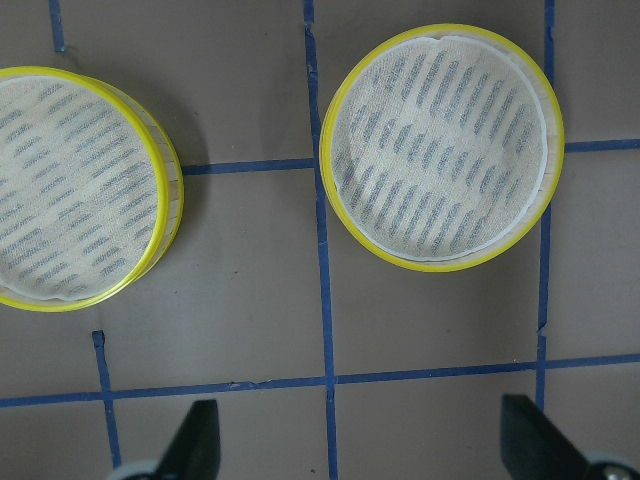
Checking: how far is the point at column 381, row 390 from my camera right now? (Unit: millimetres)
I'd say 522 mm.
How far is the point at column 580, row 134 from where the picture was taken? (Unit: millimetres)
The depth is 482 mm.
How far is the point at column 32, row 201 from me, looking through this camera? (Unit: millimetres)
It's 445 mm away.
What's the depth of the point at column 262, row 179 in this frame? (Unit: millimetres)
Depth: 479 mm.
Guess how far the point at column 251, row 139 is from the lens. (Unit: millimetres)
I'd estimate 471 mm.
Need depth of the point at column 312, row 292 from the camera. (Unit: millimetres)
Somewhere near 501 mm.
